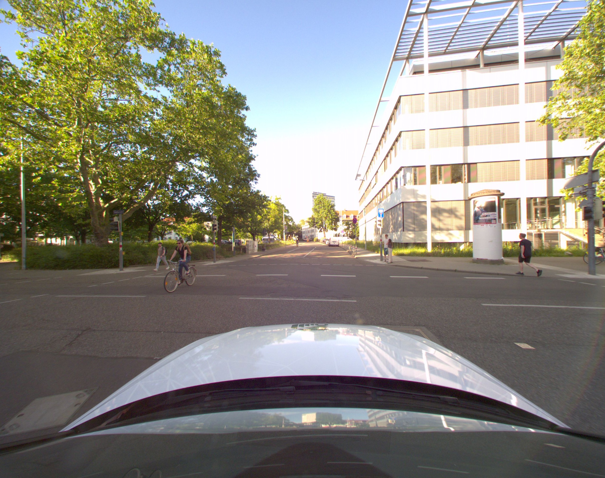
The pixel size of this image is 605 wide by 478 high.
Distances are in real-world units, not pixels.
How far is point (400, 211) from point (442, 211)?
402 cm

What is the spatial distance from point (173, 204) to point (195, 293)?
2070cm

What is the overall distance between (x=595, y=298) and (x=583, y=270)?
6.88m

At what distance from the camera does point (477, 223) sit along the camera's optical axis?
43.0 ft

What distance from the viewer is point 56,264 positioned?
1404 centimetres

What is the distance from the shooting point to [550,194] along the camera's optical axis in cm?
2200

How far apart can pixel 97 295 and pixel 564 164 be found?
122 ft

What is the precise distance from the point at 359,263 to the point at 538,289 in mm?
8538

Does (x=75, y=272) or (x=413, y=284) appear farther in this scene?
(x=75, y=272)

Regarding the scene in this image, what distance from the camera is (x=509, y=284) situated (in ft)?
24.5

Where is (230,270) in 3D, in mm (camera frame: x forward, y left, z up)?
(12258, 4101, -1769)

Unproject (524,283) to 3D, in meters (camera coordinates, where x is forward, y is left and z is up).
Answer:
(7.49, -7.21, -1.50)

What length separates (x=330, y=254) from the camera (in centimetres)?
2349

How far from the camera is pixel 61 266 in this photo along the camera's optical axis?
14.1 metres

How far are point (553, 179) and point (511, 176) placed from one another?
11.8 feet

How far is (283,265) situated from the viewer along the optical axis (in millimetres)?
13787

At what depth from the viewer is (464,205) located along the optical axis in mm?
23134

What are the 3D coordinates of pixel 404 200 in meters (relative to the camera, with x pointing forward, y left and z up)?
(23.80, -10.30, 3.82)

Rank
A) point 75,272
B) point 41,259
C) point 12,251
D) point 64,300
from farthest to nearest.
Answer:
1. point 12,251
2. point 41,259
3. point 75,272
4. point 64,300

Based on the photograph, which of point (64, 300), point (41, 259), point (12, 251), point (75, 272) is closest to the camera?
point (64, 300)

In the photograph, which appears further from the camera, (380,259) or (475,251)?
(380,259)

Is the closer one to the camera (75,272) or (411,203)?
(75,272)

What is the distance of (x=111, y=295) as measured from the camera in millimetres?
6999
